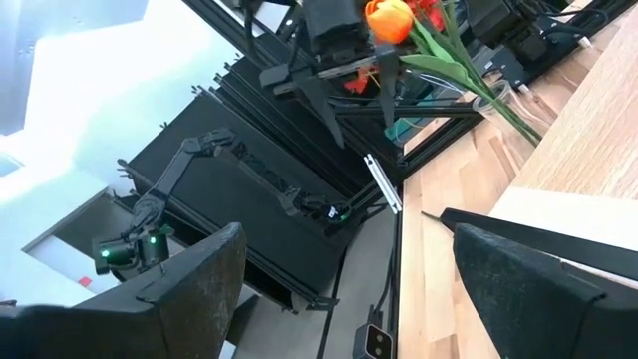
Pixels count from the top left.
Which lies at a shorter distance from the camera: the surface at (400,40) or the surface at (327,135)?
Pretty sure it's the surface at (400,40).
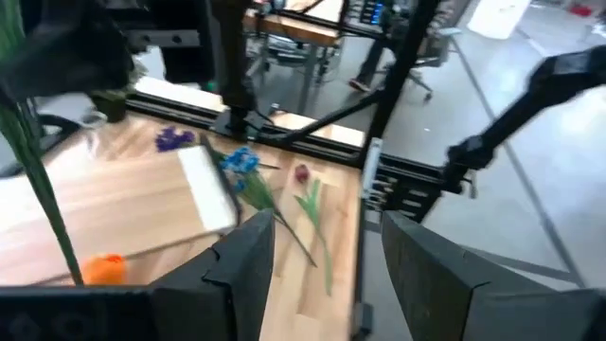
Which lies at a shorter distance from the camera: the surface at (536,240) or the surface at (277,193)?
Pretty sure it's the surface at (277,193).
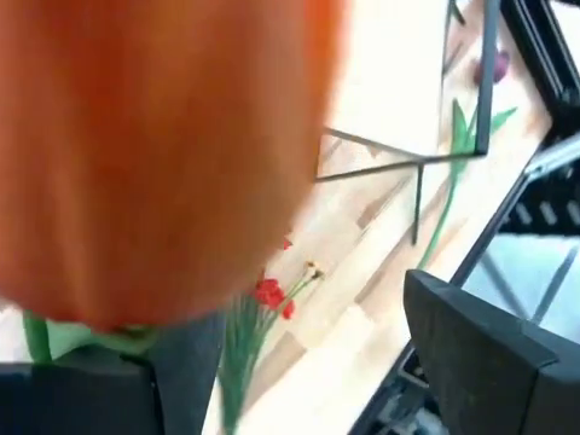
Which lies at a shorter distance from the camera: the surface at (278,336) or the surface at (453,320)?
Pretty sure it's the surface at (453,320).
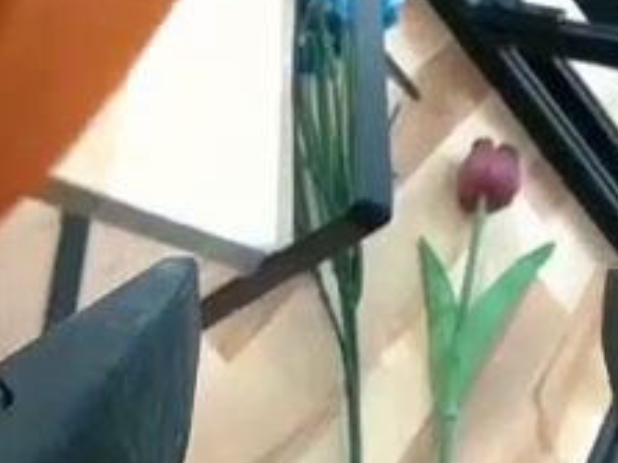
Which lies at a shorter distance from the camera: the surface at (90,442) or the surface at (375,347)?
Pretty sure it's the surface at (90,442).
